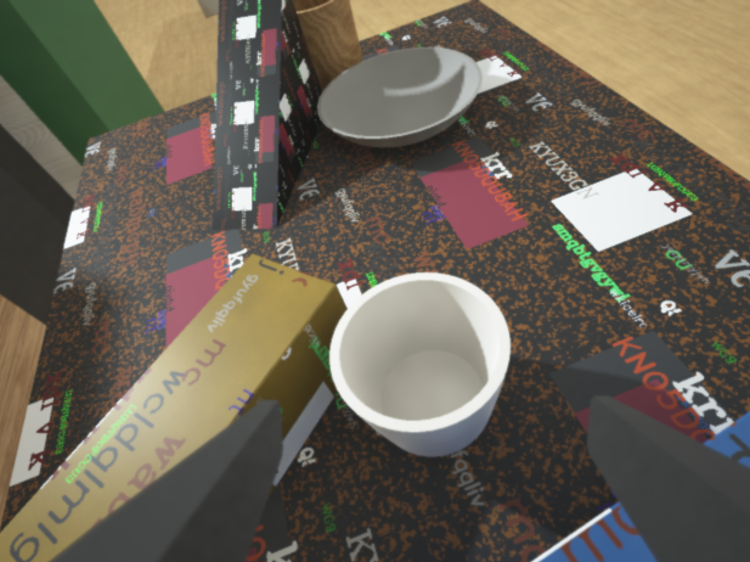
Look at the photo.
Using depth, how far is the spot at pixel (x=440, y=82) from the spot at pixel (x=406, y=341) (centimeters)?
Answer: 28.7
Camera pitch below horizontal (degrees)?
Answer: 49
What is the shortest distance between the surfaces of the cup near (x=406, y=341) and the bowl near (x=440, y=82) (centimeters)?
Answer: 16.5
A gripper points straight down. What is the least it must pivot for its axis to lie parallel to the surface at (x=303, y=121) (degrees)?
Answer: 0
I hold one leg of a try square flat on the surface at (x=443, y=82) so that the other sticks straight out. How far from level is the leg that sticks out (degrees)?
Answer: 53
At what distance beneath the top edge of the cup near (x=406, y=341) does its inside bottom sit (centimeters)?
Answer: 5.6
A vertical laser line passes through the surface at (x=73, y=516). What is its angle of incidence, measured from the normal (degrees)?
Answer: 0
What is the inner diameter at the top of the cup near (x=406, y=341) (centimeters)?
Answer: 7.2
